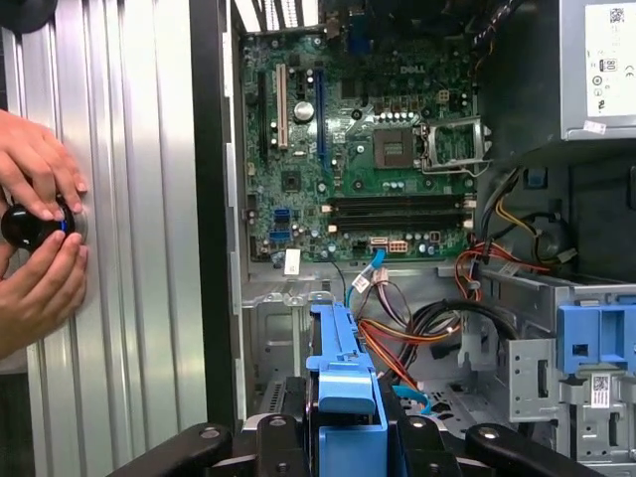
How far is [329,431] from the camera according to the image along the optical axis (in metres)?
0.12

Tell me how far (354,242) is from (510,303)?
0.16 meters

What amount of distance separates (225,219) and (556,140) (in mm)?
246

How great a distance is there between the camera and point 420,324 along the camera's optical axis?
1.280 feet

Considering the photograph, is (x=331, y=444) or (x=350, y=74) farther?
(x=350, y=74)

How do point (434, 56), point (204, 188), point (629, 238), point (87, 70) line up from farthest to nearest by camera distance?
point (87, 70) → point (434, 56) → point (629, 238) → point (204, 188)

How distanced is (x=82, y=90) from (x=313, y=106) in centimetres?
26.5

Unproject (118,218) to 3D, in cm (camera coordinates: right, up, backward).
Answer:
(-22.9, 3.0, -45.0)

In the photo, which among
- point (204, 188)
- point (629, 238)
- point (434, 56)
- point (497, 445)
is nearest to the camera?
point (497, 445)

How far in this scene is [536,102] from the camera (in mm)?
310

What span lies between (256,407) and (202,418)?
0.376ft

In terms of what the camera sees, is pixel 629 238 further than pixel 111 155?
No

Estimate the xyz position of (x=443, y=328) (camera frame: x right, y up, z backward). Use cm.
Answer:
(13.3, -9.0, -41.6)

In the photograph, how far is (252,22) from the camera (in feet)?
1.30

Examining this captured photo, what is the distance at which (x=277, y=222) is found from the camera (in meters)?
0.42

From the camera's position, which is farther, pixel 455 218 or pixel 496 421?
pixel 455 218

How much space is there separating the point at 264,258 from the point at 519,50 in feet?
1.01

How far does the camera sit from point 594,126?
0.910 feet

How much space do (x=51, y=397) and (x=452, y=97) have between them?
22.47 inches

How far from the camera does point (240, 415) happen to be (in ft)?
0.93

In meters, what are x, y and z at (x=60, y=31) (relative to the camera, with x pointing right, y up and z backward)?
(-0.292, 0.240, -0.439)

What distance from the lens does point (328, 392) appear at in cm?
12.0

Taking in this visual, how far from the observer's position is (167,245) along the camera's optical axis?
1.477ft
